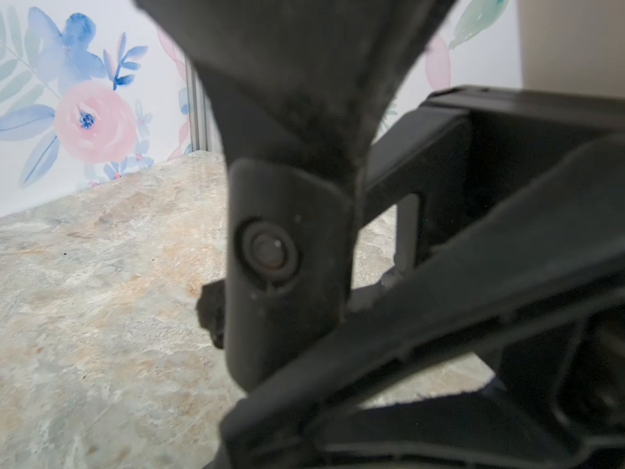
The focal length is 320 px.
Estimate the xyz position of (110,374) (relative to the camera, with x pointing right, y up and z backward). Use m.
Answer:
(-0.140, -0.090, -0.208)

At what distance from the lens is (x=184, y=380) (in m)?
0.212

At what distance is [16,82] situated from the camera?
380 mm

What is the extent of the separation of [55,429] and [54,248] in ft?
0.714

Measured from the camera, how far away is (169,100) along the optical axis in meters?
0.628

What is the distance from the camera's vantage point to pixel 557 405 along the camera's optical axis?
0.067 metres

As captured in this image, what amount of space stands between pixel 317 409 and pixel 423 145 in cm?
6.0

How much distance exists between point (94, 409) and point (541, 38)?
0.858ft

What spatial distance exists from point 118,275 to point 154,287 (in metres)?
0.044

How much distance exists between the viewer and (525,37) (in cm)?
8.6

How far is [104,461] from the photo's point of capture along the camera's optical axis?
16.5 cm

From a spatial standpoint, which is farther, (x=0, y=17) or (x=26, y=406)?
(x=0, y=17)

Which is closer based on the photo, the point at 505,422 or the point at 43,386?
the point at 505,422

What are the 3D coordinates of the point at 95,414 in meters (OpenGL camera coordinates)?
(-0.133, -0.103, -0.184)

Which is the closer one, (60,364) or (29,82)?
(60,364)

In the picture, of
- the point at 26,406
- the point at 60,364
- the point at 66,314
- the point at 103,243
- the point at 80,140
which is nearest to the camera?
the point at 26,406

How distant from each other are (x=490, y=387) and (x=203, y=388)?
7.32 inches

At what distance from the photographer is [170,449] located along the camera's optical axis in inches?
6.89

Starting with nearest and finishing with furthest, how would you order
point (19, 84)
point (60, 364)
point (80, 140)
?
point (60, 364) → point (19, 84) → point (80, 140)

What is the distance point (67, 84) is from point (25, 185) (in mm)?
153

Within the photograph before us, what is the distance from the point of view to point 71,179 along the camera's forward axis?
0.470m

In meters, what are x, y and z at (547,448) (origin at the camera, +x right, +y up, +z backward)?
(0.045, -0.039, -0.068)

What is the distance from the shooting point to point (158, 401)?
197 mm
